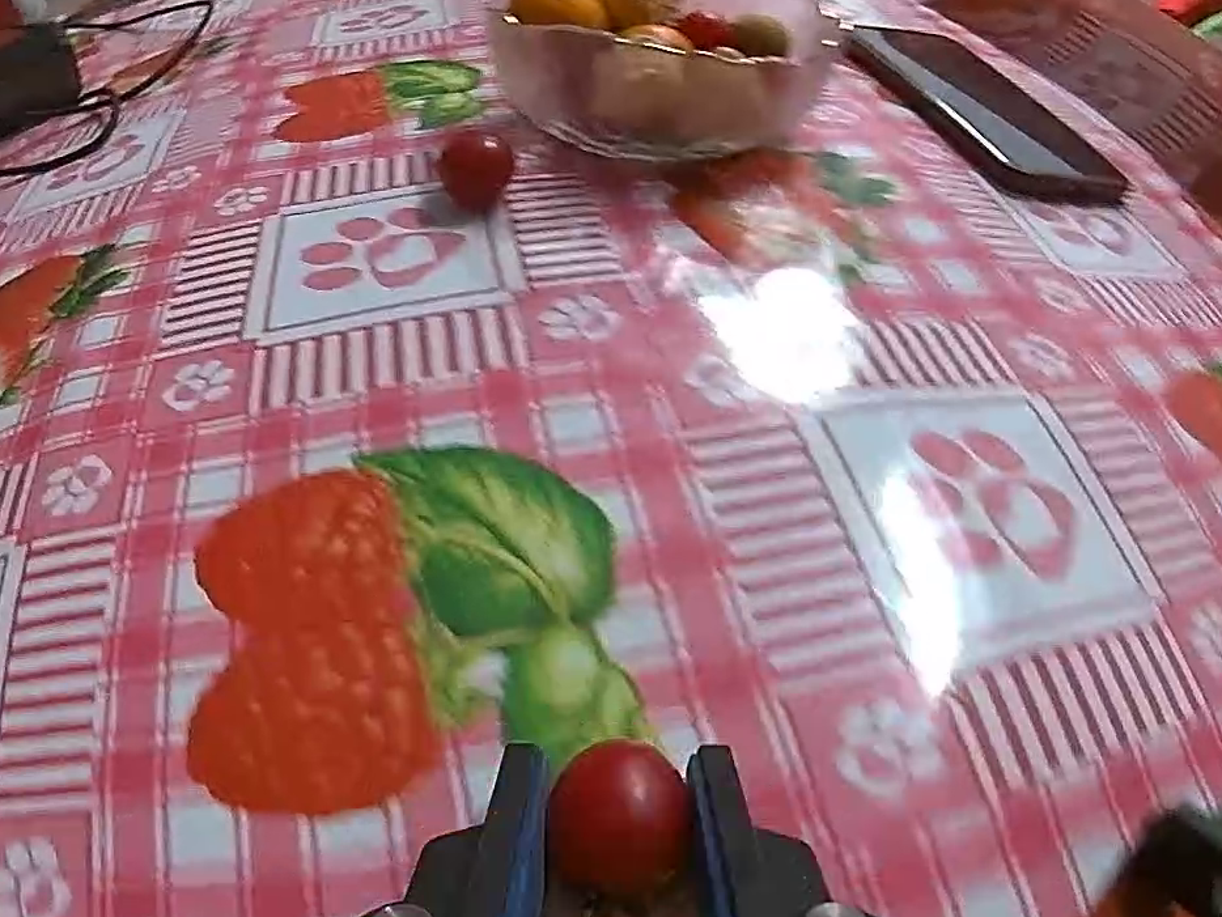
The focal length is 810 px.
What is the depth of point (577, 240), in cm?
21.2
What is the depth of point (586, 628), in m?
0.14
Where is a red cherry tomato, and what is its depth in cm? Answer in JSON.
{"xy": [619, 814], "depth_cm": 10.1}
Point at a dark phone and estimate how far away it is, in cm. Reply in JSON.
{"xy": [988, 105], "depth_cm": 28.1}
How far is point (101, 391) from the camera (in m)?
0.17
